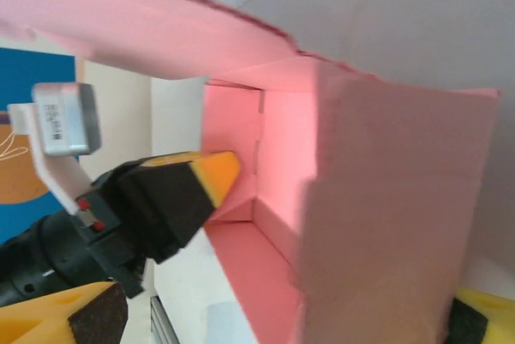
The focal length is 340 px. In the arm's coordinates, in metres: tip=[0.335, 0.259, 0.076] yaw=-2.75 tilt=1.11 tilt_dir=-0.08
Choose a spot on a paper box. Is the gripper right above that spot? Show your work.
Paper box: pixel (391, 153)
Spot straight below the gripper: (429, 266)
Error right in the picture ≈ 0.031 m, after correcting for the viewing angle (in raw pixels, the point is left of the landing spot)
Error up in the picture ≈ 0.040 m
Picture right, in the arm's axes = (cos(yaw), sin(yaw)) = (cos(-2.75), sin(-2.75)) = (-0.924, -0.382)
Picture up, in the arm's axes = (-sin(yaw), cos(yaw)) = (0.382, -0.924)
Move = error right × picture right + error up × picture up = 0.031 × (-0.924, -0.382) + 0.040 × (0.382, -0.924) = (-0.013, -0.049) m
New position = tip + move = (0.335, 0.259) + (-0.013, -0.049) = (0.322, 0.210) m
Distance to move = √((-0.013)² + (-0.049)²) = 0.051 m
Lined up (within 0.02 m)? 0.051 ≥ 0.02, so no
